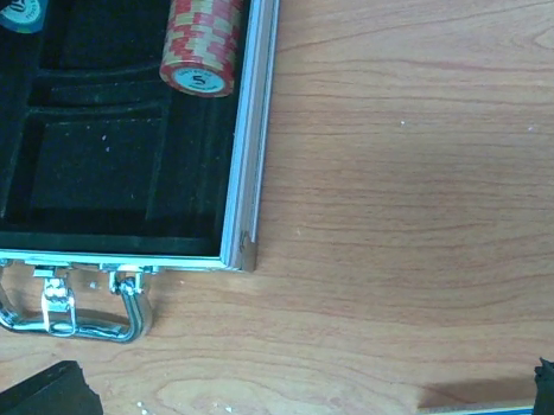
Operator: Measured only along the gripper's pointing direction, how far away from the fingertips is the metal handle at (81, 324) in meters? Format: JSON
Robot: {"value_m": 0.125}
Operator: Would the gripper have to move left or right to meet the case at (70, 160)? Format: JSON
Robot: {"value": "left"}
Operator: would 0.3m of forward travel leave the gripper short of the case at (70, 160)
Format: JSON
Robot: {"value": false}
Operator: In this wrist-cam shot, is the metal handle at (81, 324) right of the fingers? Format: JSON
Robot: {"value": false}
